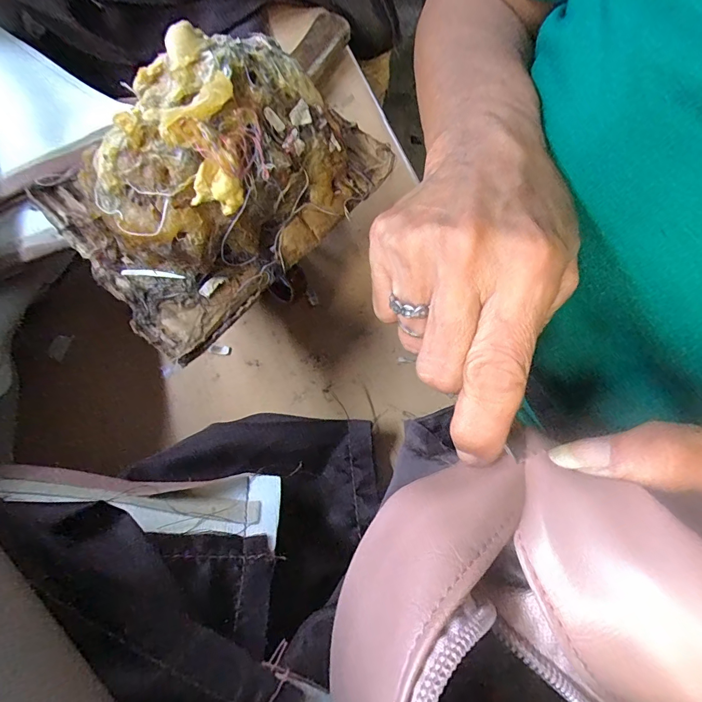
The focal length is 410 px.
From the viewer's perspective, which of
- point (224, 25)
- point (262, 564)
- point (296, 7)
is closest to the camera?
point (262, 564)

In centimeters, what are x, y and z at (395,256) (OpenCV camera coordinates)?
(1.6, -3.4, 14.6)

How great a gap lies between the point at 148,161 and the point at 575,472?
0.615 feet

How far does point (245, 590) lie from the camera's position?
15.6 cm

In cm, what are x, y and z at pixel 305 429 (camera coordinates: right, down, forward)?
(-2.5, 4.3, 22.4)

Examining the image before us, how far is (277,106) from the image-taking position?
176mm

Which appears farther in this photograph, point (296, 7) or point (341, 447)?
point (296, 7)

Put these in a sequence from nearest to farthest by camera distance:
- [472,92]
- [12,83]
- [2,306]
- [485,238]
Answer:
1. [485,238]
2. [472,92]
3. [2,306]
4. [12,83]

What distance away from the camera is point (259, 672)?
4.97 inches

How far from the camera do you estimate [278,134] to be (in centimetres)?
17.9

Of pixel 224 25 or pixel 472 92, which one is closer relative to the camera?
pixel 472 92

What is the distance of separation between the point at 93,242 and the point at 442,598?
0.201 meters

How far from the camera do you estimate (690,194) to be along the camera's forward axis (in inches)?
5.37

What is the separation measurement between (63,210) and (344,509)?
20.0 centimetres

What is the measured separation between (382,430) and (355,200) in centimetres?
13.1

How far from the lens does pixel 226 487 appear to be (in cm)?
19.2

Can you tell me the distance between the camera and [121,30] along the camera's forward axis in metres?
0.352

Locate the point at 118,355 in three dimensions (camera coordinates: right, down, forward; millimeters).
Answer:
(-148, 3, 258)

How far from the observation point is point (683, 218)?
138mm

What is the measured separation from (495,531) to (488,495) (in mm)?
11

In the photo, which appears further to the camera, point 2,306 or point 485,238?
point 2,306

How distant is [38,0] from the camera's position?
0.285 metres
